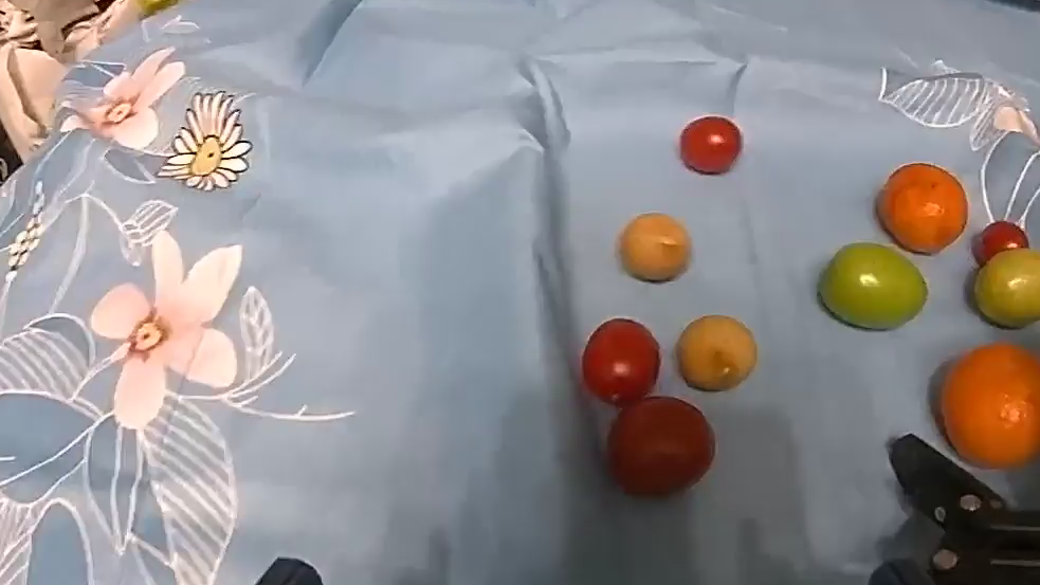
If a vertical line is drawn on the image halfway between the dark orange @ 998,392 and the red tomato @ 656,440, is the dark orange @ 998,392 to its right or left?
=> right
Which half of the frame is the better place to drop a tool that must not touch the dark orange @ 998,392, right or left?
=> left
